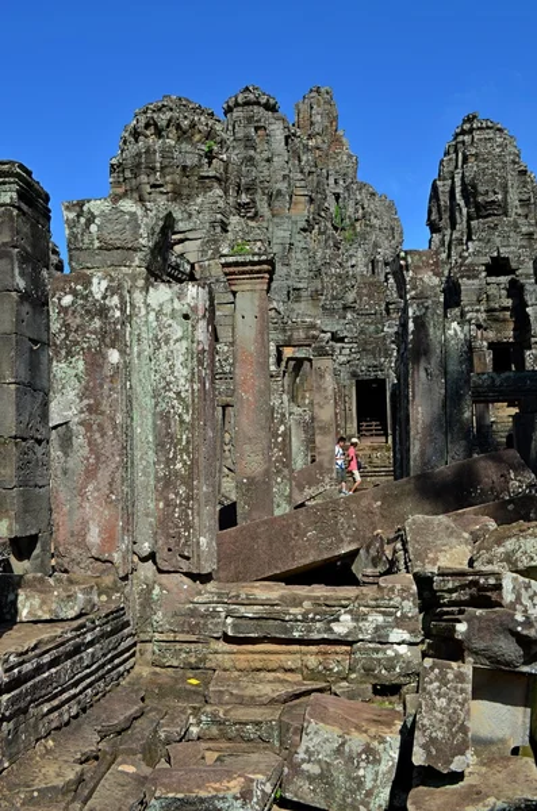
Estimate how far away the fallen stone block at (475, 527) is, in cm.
584.8
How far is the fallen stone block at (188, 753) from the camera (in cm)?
416.4
